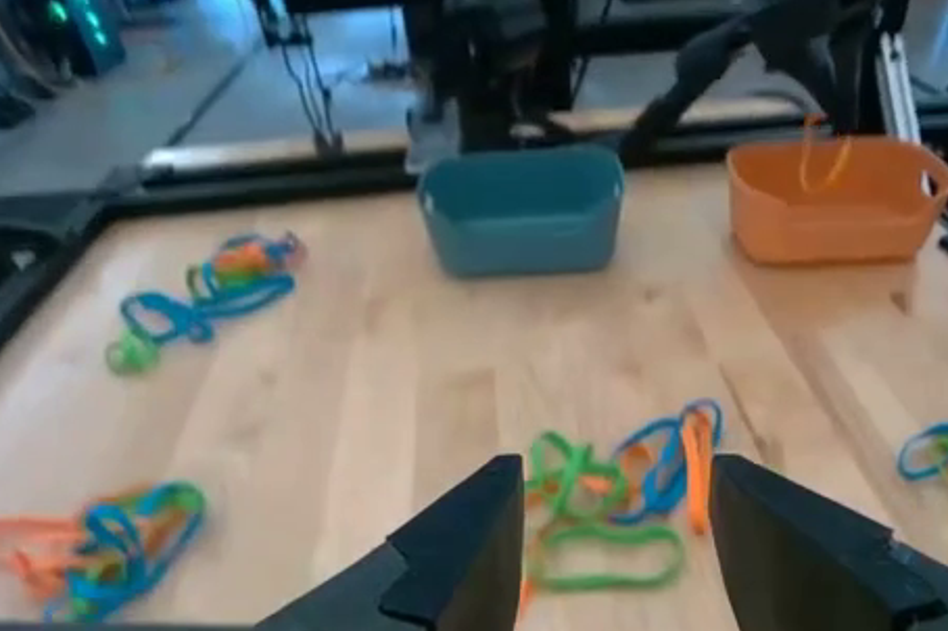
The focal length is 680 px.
The width of the teal basket near (523, 205) is 14.2 centimeters.
The direct distance between the teal basket near (523, 205) and the orange plastic basket near (834, 203) works out to 26.0 centimeters.
The distance between the lens and the orange plastic basket near (834, 203) is 56.3 centimeters.
